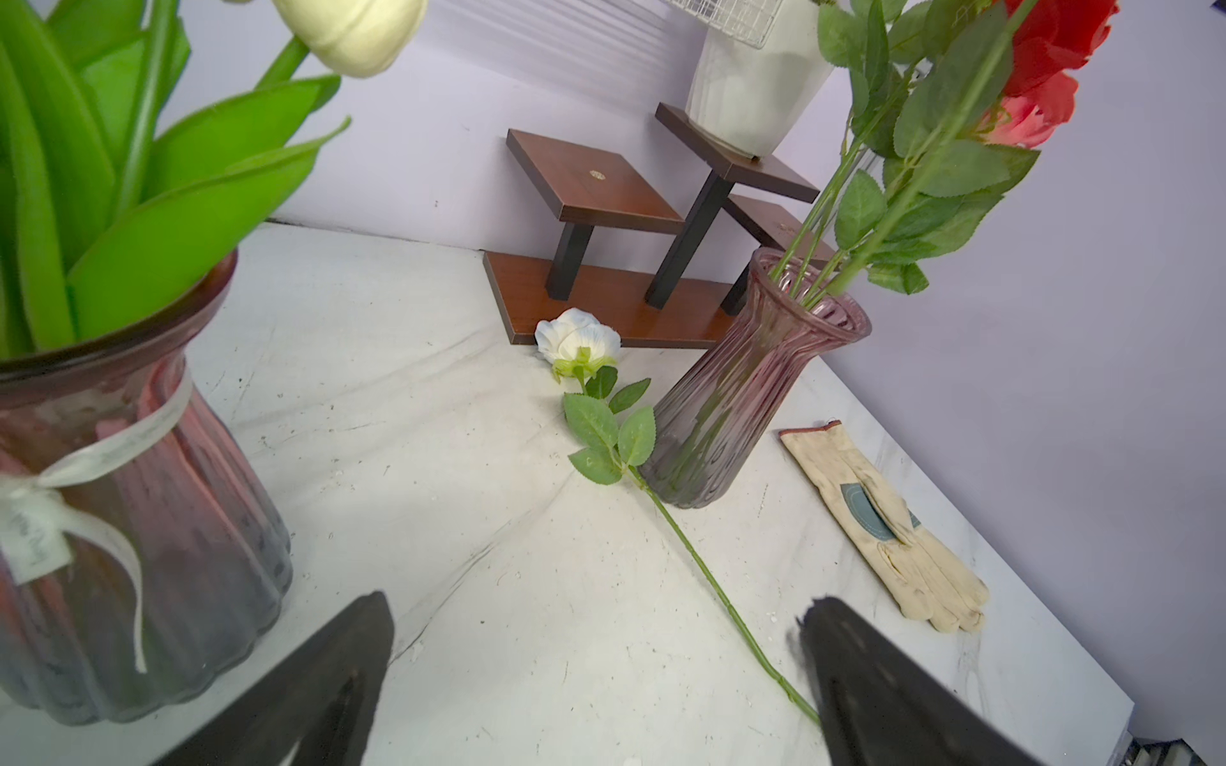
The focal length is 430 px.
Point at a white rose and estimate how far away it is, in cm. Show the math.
Pixel: (576, 336)
Endpoints: (547, 362), (607, 326)
Size in the image = √((607 - 547)² + (362 - 326)²) = 70 px
Actual size ≈ 7.3 cm
Distance = focal length × actual size / size in the image = 430 × 7.3 / 70 = 44.8 cm
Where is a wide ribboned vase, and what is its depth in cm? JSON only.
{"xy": [132, 531], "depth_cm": 13.8}
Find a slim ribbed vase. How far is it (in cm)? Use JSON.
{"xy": [742, 397], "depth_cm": 34.0}
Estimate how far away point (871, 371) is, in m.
0.727
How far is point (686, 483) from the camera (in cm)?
38.6
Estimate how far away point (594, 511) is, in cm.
37.6
